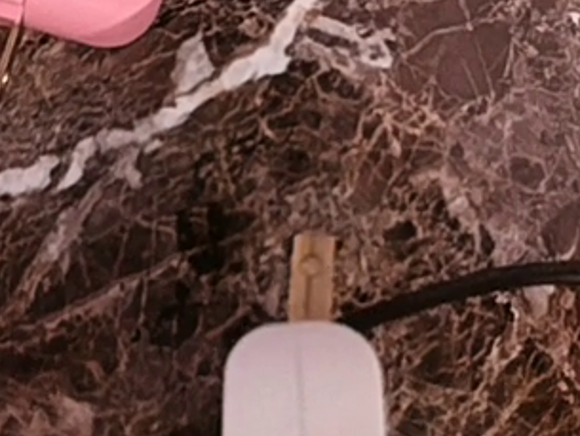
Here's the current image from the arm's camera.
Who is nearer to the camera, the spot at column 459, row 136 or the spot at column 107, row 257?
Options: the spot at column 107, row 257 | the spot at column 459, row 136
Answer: the spot at column 107, row 257
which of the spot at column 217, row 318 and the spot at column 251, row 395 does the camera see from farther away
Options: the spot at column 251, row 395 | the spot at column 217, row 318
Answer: the spot at column 217, row 318
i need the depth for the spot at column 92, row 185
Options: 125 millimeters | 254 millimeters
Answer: 125 millimeters
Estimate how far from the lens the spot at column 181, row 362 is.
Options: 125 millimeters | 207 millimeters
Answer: 125 millimeters
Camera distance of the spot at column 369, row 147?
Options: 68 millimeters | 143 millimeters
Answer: 143 millimeters
